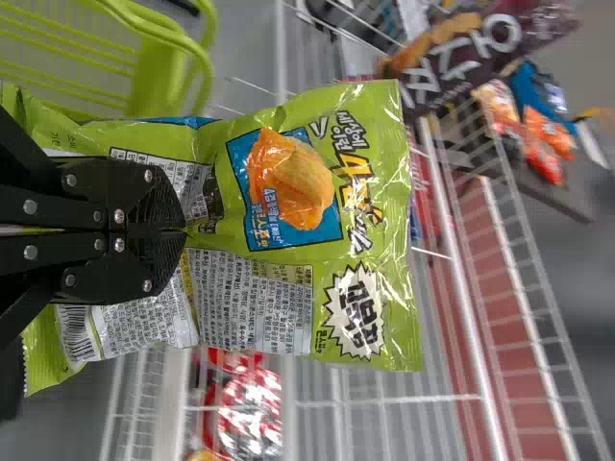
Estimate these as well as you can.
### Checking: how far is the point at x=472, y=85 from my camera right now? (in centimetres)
Around 48 cm.

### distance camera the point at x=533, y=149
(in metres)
Around 1.24 m.

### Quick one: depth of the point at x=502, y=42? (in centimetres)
Around 44 cm.

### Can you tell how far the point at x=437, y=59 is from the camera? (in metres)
Around 0.48 m.

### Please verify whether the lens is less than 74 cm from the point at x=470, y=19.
Yep.

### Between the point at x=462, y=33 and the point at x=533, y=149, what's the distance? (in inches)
Around 38 in.

